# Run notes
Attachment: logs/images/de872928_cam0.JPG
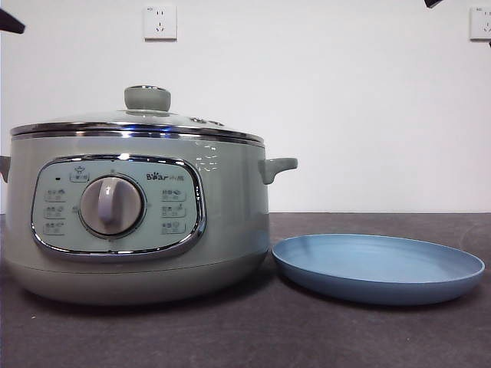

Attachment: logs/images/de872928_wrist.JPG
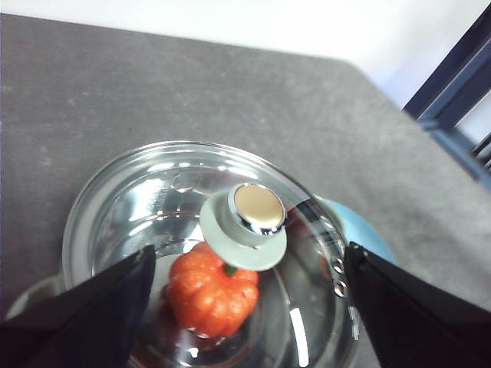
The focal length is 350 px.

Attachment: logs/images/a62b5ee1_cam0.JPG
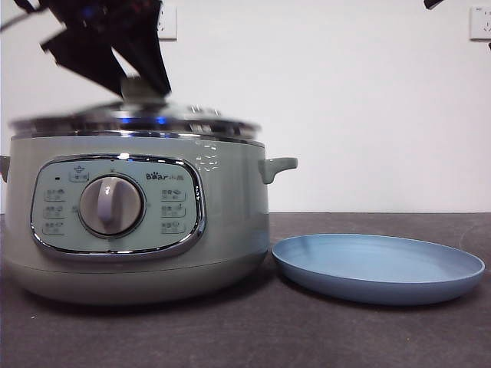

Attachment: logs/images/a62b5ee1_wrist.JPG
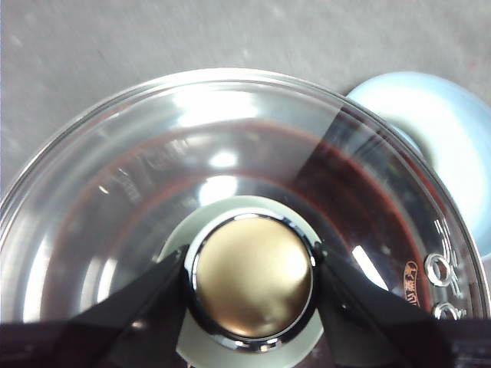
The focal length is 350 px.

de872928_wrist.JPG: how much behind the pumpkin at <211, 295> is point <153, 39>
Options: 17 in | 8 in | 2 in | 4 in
17 in
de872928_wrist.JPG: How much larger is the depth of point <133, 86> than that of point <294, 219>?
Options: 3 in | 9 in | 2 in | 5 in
9 in
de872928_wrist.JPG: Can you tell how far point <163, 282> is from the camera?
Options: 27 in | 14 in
14 in
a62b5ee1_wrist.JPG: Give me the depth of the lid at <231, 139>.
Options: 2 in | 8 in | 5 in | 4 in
8 in
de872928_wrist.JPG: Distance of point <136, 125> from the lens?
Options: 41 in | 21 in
21 in
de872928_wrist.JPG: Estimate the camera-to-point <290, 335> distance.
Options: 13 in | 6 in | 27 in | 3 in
13 in
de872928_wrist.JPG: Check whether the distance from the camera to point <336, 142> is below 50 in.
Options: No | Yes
Yes
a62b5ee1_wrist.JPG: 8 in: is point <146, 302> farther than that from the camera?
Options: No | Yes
No
